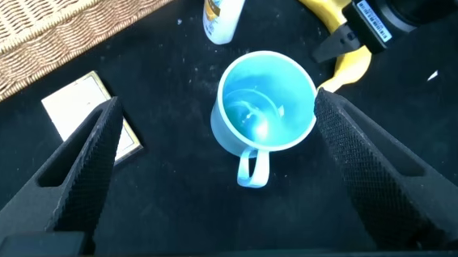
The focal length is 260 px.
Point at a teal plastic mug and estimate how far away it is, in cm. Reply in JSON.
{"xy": [262, 112], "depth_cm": 27.7}
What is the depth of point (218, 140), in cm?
25.8
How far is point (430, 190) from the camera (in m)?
0.07
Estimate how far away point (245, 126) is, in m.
0.28
